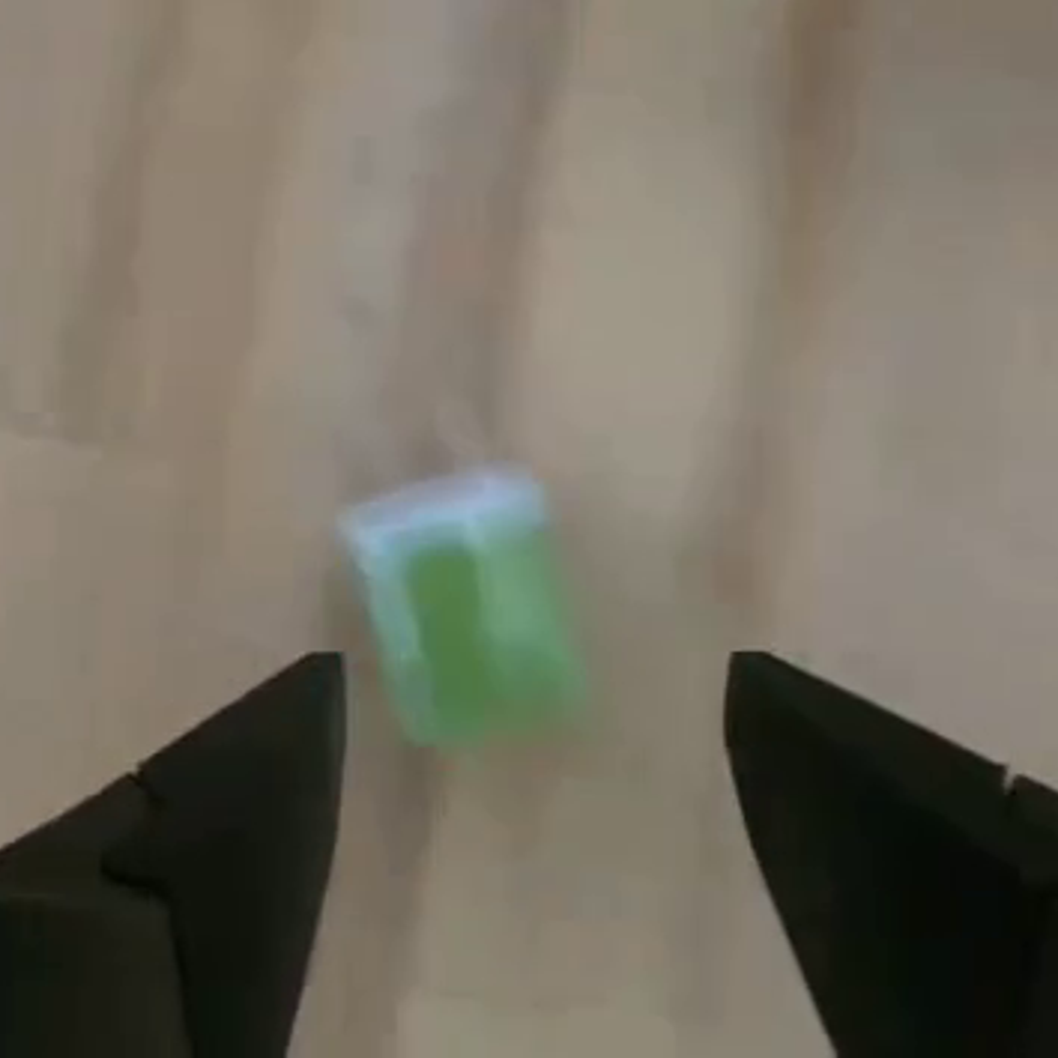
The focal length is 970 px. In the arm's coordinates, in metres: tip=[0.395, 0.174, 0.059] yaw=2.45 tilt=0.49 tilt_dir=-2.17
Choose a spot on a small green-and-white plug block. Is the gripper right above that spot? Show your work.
Small green-and-white plug block: at (461, 605)
Going straight down, the gripper lands at: (523, 682)
Offset right in the picture ≈ -0.009 m
Offset up in the picture ≈ 0.011 m
Picture right, in the arm's axes = (cos(yaw), sin(yaw)) = (cos(2.45), sin(2.45)) = (-0.770, 0.638)
Picture up, in the arm's axes = (-sin(yaw), cos(yaw)) = (-0.638, -0.770)
Move = offset right * picture right + offset up * picture up = -0.009 * (-0.770, 0.638) + 0.011 * (-0.638, -0.770) = (0.000, -0.014) m
Goal = tip + move = (0.395, 0.174) + (0.000, -0.014) = (0.395, 0.160) m
Length of the move = sqrt(0.000^2 + (-0.014)^2) = 0.014 m
Lined up (within 0.02 m)? 0.014 < 0.02, so yes
